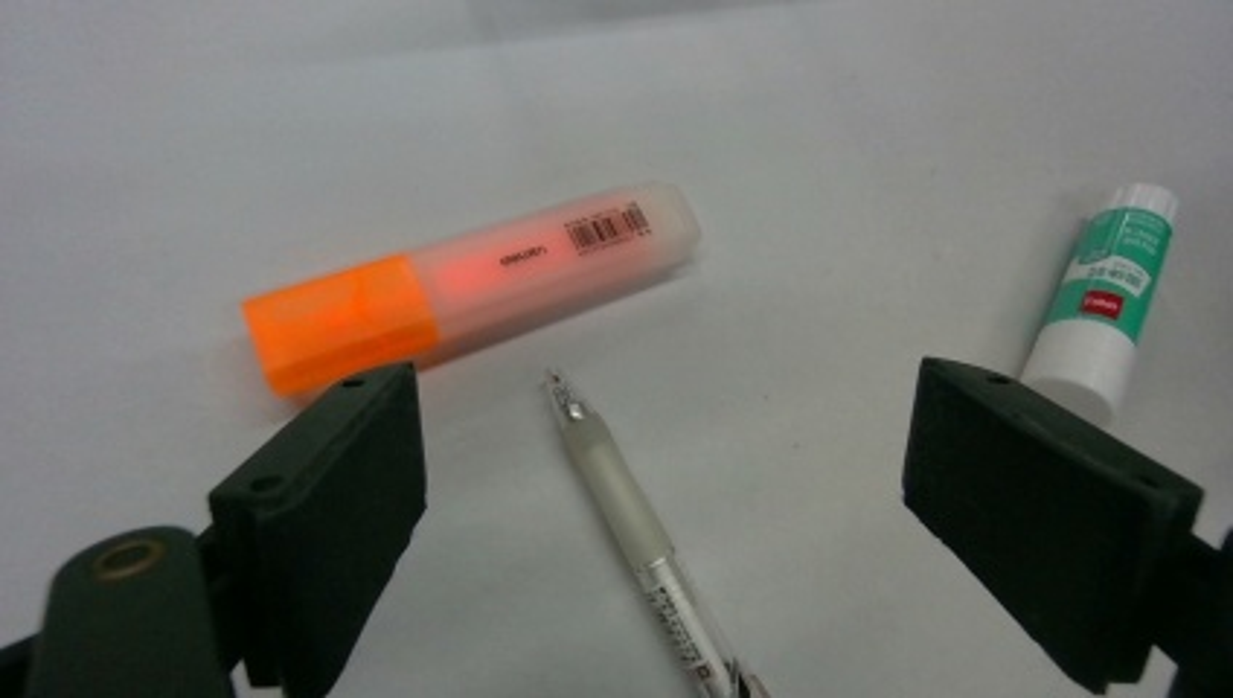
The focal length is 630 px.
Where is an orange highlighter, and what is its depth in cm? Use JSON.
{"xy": [463, 286], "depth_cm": 16.1}
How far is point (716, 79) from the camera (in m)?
0.225
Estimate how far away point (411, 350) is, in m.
0.157
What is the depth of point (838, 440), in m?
0.186
